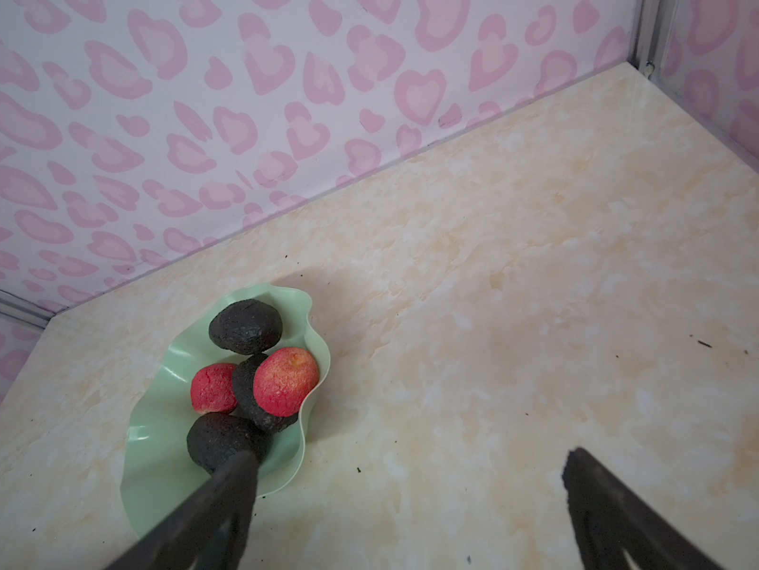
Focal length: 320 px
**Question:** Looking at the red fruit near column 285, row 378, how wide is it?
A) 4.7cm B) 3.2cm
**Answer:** A

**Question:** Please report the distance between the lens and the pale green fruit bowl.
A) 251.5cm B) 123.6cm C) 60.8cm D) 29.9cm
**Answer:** D

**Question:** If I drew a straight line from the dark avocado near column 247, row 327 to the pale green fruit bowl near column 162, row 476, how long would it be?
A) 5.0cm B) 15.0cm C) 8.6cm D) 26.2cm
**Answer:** B

